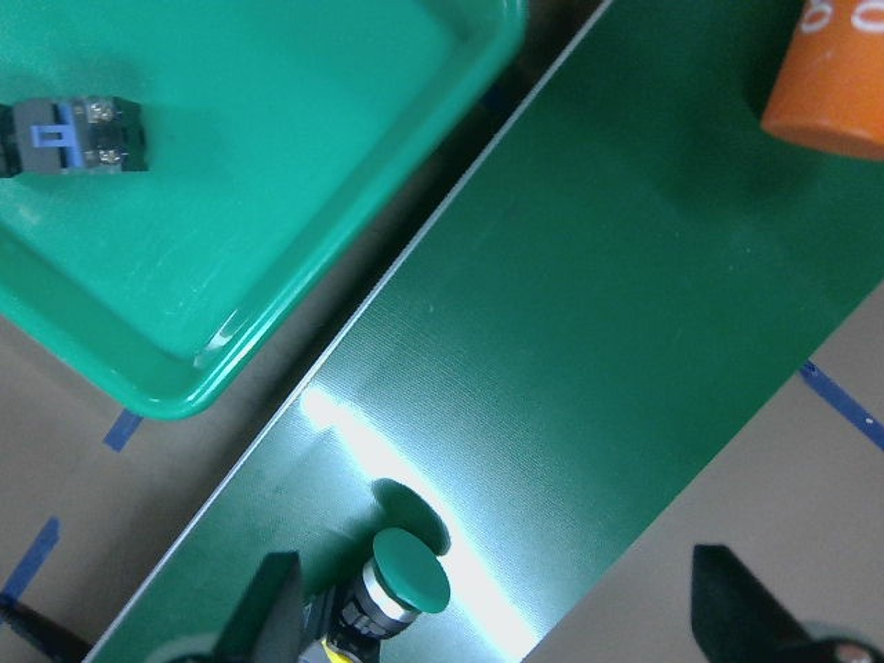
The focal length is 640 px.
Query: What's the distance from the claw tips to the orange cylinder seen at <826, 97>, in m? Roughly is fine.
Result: 0.17 m
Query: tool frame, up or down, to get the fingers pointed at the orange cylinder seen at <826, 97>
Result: up
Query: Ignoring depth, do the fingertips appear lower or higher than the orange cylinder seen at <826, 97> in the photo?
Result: lower
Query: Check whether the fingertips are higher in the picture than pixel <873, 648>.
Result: yes
